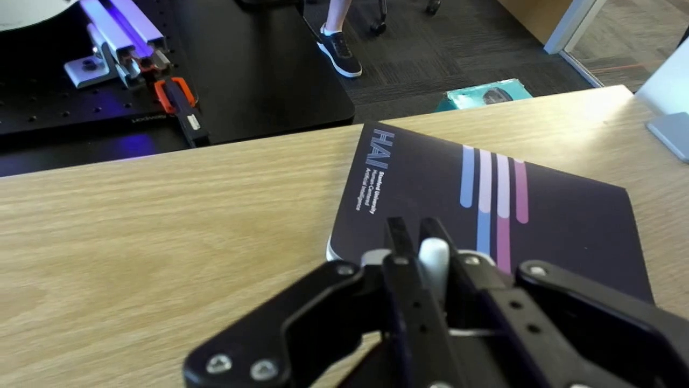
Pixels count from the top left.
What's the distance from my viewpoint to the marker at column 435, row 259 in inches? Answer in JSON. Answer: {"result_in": 5.5}
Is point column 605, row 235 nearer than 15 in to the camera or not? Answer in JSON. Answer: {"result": true}
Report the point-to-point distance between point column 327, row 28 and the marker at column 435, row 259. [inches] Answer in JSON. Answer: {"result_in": 67.9}
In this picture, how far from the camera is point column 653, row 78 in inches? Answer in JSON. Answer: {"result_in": 16.8}
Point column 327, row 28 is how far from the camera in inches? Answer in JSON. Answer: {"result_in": 66.7}
